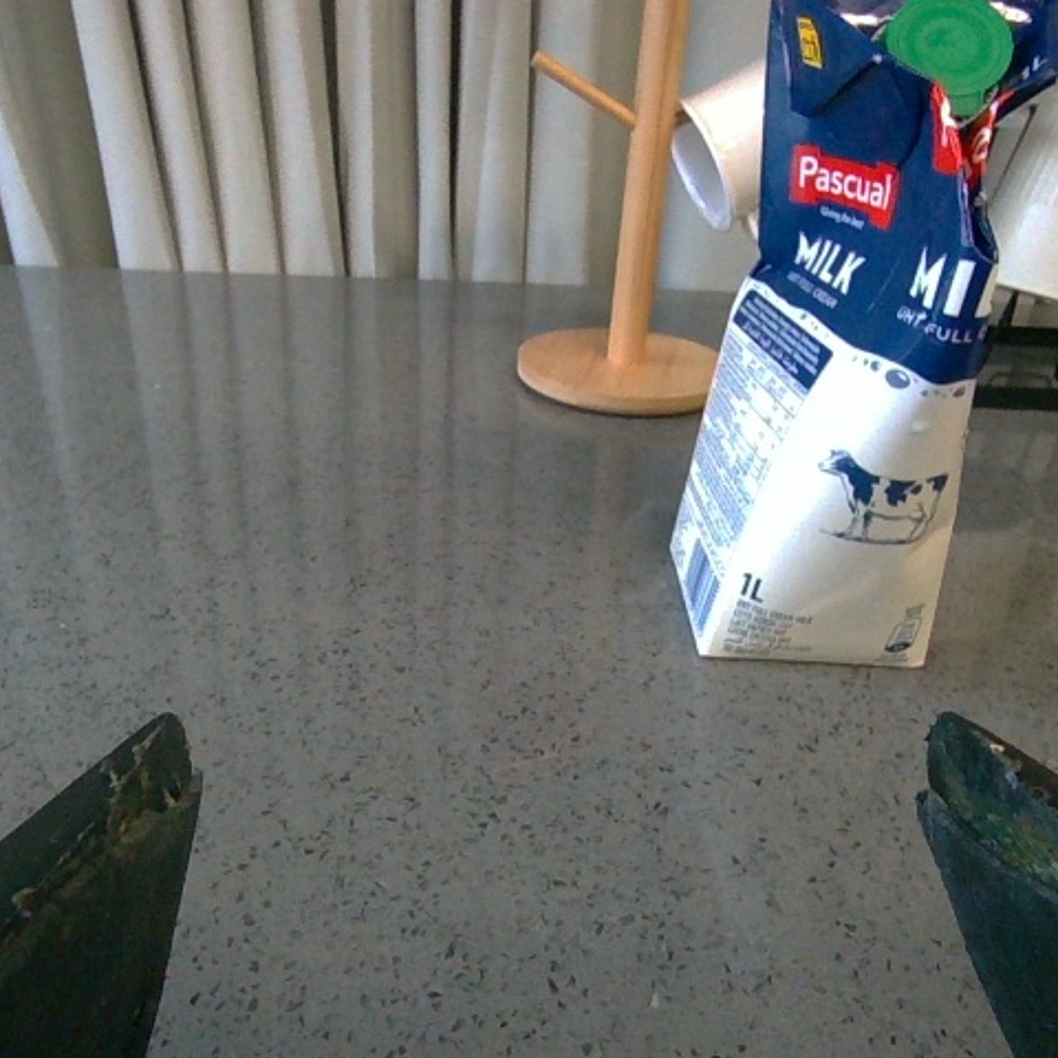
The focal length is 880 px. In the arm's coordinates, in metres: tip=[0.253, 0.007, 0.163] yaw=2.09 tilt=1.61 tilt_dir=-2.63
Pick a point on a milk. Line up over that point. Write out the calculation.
Milk: pixel (840, 375)
Spot straight below the gripper: below the image
Gap right in the image ≈ 0.092 m
Gap up in the image ≈ 0.147 m
Image right, in the arm's axes = (cos(yaw), sin(yaw)) = (cos(2.09), sin(2.09)) = (-0.496, 0.868)
Image up, in the arm's axes = (-sin(yaw), cos(yaw)) = (-0.868, -0.496)
Move = gap right · image right + gap up · image up = 0.092 · (-0.496, 0.868) + 0.147 · (-0.868, -0.496) = (-0.173, 0.007) m
Goal = tip + move = (0.253, 0.007) + (-0.173, 0.007) = (0.080, 0.014) m
Length of the move = √((-0.173)² + 0.007²) = 0.173 m
Lined up to begin with (within 0.02 m)? 0.173 ≥ 0.02, so no
